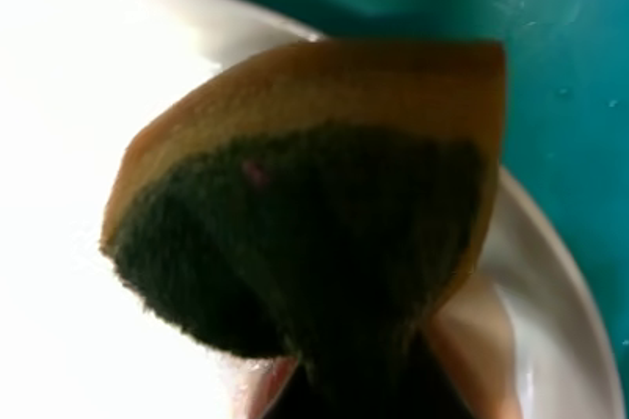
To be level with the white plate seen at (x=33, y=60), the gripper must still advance 1.8 centimeters.
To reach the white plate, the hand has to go left.
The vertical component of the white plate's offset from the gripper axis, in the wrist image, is 4.8 centimeters up.
